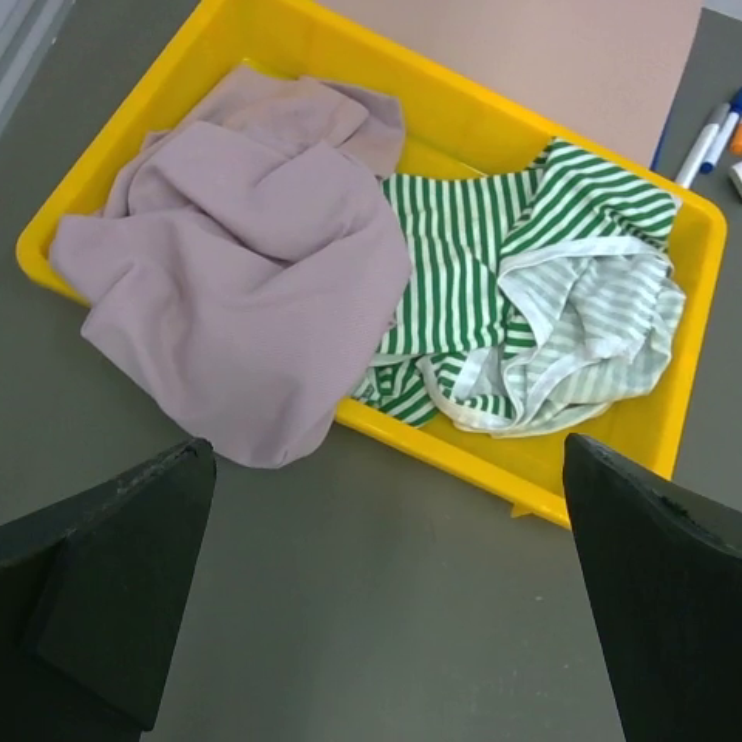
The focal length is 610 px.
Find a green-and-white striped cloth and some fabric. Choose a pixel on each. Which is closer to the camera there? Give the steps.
Green-and-white striped cloth: pixel (540, 309), depth ≈ 36.8 cm
Fabric: pixel (241, 266), depth ≈ 31.6 cm
Compare the depths: 31.6 < 36.8
Answer: fabric
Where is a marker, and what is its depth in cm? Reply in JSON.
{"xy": [739, 142], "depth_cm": 50.8}
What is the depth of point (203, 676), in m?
0.318
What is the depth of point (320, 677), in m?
0.328
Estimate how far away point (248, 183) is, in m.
0.341
